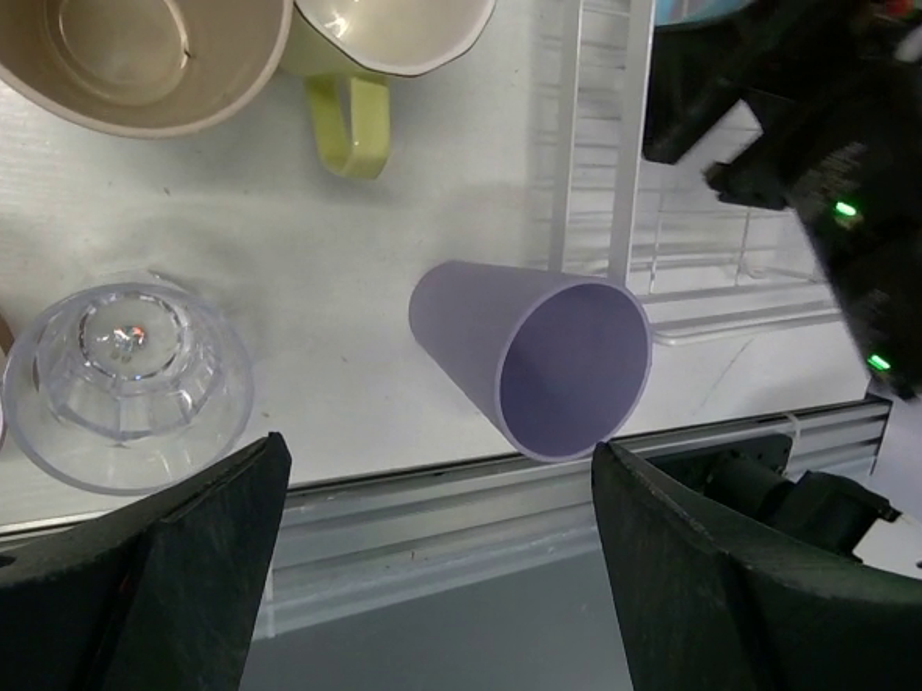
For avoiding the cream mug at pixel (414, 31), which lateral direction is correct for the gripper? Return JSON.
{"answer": "right"}
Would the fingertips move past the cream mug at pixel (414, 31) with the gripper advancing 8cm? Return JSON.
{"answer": false}
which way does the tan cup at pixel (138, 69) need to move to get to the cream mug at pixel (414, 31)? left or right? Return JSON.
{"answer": "right"}
